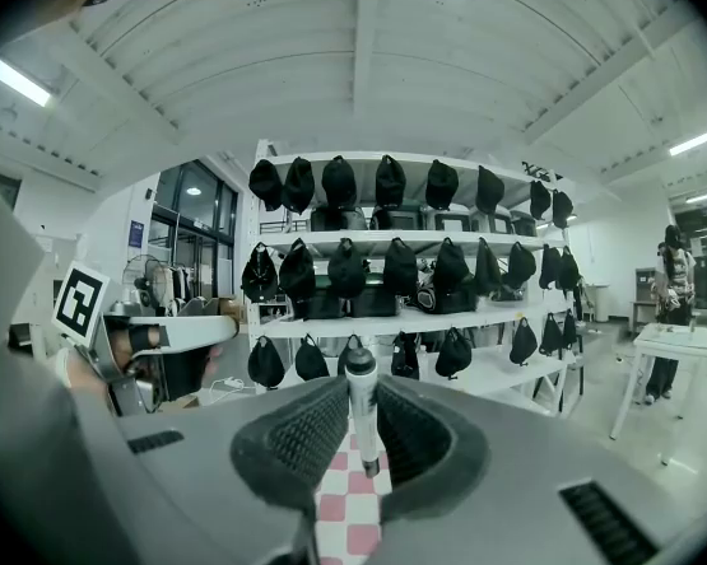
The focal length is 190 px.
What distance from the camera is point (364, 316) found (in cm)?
102.7

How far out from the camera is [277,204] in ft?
2.686

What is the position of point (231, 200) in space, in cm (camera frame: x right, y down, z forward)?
(-411.9, -275.6, 561.2)

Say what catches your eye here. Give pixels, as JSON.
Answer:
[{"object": "pen", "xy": [362, 398]}]

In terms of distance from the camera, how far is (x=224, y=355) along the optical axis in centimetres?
235.3

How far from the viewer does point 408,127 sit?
1621 mm

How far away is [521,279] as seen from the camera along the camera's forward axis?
2.700ft

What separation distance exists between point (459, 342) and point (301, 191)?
0.973 m

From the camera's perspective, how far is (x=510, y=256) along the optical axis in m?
0.856

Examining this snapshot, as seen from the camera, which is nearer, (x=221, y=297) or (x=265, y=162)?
(x=265, y=162)

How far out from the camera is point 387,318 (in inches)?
37.77

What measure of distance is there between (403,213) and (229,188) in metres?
6.800

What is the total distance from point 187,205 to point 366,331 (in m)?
5.665

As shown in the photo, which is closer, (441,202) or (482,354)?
(441,202)

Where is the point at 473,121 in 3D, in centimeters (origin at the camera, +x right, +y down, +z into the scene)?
(120.7, -165.4, 142.3)

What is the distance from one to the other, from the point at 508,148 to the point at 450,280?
229.9 centimetres

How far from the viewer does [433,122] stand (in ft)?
5.002

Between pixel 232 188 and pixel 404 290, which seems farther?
pixel 232 188
